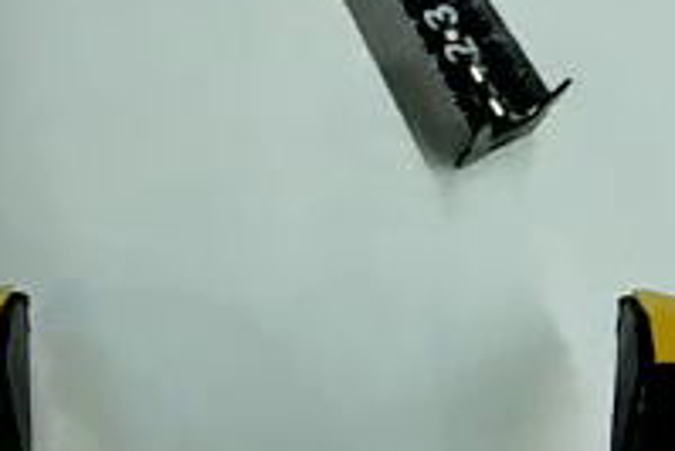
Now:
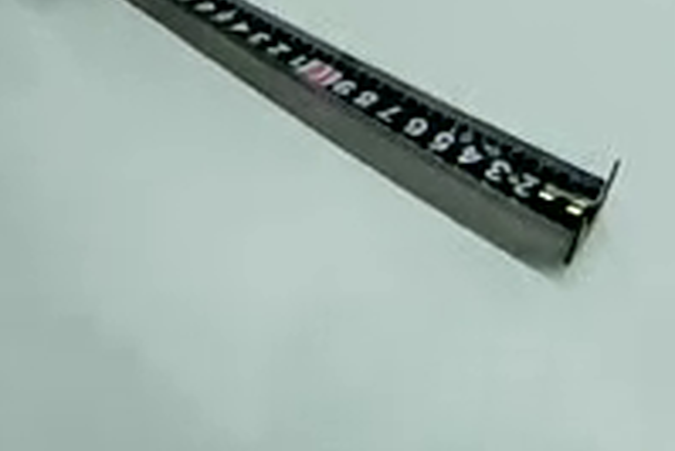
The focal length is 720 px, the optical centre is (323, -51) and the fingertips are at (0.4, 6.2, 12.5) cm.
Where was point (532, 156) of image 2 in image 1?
[487, 21]
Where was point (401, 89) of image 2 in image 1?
out of view
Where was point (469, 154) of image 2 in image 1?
out of view
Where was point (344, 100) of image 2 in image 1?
out of view
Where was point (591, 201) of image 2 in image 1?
[519, 112]
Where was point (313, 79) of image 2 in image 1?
out of view
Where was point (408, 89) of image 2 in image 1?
out of view
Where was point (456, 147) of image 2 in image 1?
out of view
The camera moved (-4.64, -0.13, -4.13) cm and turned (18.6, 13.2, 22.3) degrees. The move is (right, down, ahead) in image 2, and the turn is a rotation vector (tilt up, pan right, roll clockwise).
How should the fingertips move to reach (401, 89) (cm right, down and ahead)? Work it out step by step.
Same point in image 1: out of view, so can't triangulate
Estimated depth ≈ 23.1 cm
Right of the camera = (x - centre x) × depth / focal length = (401 - 323) × 23.1 / 720 = 2.5 cm
Down from the camera = (y - centre y) × depth / focal length = (89 - (-51)) × 23.1 / 720 = 4.5 cm
From the fingertips = (right, down, depth) - fingertips = (2.5, 4.5, 23.1) - (0.4, 6.2, 12.5) = (2.1, -1.7, 10.6) cm
Is that point where the fingertips would close? no
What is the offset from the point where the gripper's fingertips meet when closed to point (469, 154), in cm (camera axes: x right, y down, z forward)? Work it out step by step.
Same point in image 1: out of view, so can't triangulate
Estimated depth ≈ 20.6 cm
Right of the camera ≈ 4.4 cm
Down from the camera ≈ 6.1 cm
From the fingertips = (right, down, depth) - fingertips = (4.4, 6.1, 20.6) - (0.4, 6.2, 12.5) = (4.0, -0.1, 8.1) cm
Is that point where the fingertips would close? no
